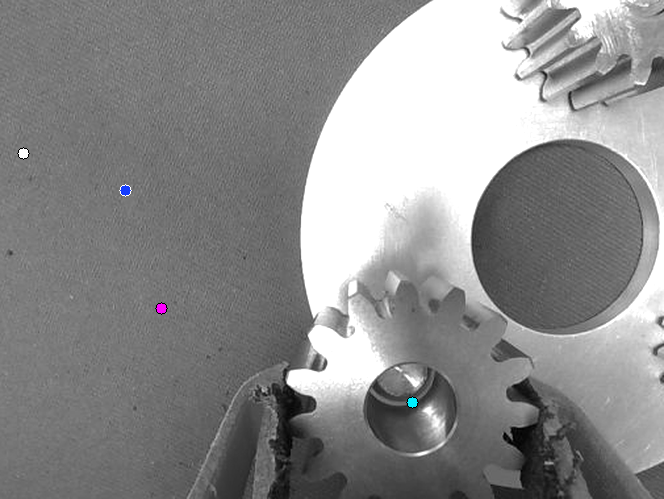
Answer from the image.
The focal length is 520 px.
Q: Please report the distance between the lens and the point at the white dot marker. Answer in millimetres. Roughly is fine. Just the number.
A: 135
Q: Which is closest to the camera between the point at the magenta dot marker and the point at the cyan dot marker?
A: point at the cyan dot marker
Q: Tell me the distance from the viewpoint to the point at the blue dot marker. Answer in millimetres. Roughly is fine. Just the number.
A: 137
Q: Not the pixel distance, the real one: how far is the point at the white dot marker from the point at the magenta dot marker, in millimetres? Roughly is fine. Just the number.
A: 53
